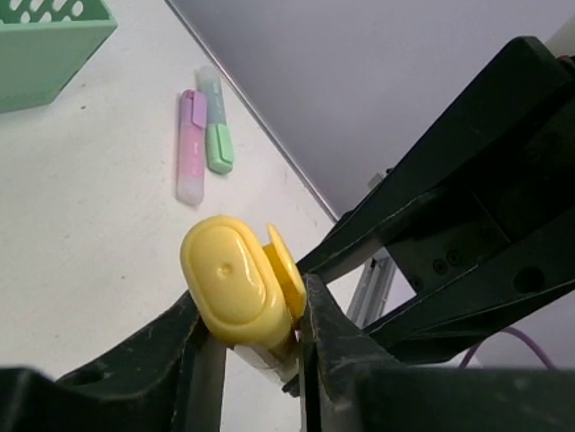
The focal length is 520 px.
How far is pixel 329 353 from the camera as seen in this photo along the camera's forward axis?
0.282 feet

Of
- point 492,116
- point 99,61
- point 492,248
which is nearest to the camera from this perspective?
point 492,116

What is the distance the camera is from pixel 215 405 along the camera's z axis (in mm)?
118

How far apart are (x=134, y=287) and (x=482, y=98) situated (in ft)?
0.875

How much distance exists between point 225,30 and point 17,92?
0.326 metres

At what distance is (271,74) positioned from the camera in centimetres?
60.7

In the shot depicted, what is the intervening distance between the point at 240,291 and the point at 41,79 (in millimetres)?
285

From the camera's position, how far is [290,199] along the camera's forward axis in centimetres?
54.7

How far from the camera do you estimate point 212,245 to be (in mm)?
96

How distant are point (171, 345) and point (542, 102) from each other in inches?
4.97

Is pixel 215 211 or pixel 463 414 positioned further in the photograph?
pixel 215 211

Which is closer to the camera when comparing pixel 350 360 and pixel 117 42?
pixel 350 360

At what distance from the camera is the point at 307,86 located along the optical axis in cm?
60.2

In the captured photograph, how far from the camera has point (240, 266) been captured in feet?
0.324

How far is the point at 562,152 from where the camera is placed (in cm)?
16.0

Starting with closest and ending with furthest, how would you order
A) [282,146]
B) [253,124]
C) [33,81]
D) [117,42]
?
1. [33,81]
2. [117,42]
3. [253,124]
4. [282,146]

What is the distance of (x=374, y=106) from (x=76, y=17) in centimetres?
35.2

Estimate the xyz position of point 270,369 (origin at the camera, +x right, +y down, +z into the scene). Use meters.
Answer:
(-0.004, 0.039, 0.132)

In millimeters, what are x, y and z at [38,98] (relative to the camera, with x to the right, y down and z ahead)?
(-167, -79, 345)

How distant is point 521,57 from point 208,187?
0.333 meters

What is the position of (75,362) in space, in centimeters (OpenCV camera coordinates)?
(-12.3, 8.6, 29.7)

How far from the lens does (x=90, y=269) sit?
331 mm
